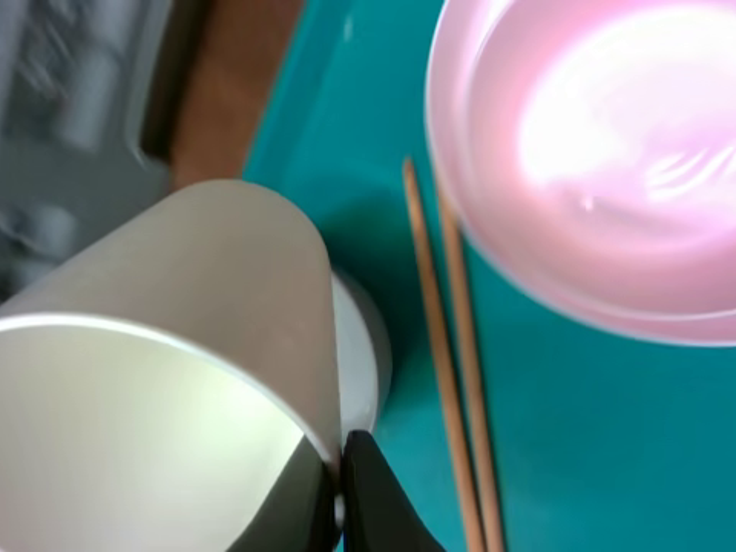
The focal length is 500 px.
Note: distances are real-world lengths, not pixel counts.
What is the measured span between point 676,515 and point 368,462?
185 millimetres

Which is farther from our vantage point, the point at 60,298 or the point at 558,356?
the point at 558,356

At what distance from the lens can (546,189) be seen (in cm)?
20.7

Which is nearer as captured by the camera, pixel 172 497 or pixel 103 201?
pixel 172 497

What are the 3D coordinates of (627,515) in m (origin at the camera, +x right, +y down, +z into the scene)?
(0.106, 0.098, 0.209)

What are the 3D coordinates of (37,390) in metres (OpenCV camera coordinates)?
(-0.069, 0.024, 0.098)

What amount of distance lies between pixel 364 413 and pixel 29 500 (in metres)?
0.131

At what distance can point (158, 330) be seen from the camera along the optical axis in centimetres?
6.7

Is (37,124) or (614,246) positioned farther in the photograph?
(37,124)

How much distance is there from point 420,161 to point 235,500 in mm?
169

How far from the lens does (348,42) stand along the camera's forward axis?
0.800 ft

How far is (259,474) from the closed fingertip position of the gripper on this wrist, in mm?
31

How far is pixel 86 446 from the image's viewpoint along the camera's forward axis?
105 millimetres

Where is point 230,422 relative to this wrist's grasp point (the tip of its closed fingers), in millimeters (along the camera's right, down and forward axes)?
(-29, 3, 31)

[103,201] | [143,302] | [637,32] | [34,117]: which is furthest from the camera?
[103,201]

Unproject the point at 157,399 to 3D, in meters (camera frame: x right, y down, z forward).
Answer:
(-0.053, 0.031, 0.122)

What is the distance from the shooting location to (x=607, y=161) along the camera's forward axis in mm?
199

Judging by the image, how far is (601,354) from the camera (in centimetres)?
20.9

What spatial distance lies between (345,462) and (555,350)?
6.28 inches

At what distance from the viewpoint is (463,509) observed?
229 mm

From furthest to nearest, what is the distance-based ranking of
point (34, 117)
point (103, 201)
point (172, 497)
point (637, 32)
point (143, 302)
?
point (103, 201)
point (34, 117)
point (637, 32)
point (172, 497)
point (143, 302)

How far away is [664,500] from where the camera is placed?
0.203 m

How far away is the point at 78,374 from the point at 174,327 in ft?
0.185

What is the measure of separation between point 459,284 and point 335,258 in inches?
2.59

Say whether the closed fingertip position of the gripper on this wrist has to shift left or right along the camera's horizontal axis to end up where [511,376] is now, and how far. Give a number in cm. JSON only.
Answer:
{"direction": "right", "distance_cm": 6.9}

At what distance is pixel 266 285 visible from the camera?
0.302ft

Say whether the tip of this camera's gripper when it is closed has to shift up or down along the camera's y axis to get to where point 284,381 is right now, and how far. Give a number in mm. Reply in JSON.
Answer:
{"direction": "up", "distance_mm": 18}
